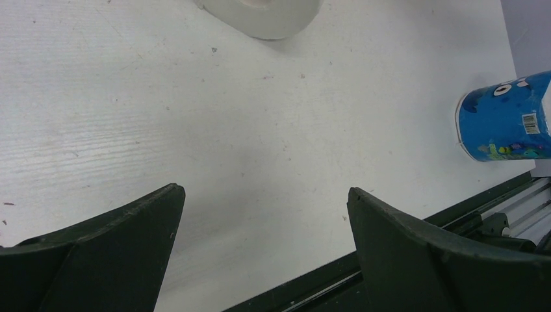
If a function returns true when its first argument is nearer the camera, does `check(the white roll at (266, 19), the placed blue roll at (501, 112))` return true?
Yes.
If paint floods the photo upward from the bottom, does the white roll at (266, 19) stay clear of it longer than the placed blue roll at (501, 112)?
Yes.
If the arm adds an item to the left end of the row formed by the placed blue roll at (501, 112) and the white roll at (266, 19), which one does it go next to, the placed blue roll at (501, 112) or the white roll at (266, 19)?
The white roll.
Which of the placed blue roll at (501, 112) or the white roll at (266, 19) leaves more empty space between itself and the top of the image?
The placed blue roll.
If the placed blue roll at (501, 112) and the white roll at (266, 19) swapped places, would the placed blue roll at (501, 112) end up farther right in the picture?
No.
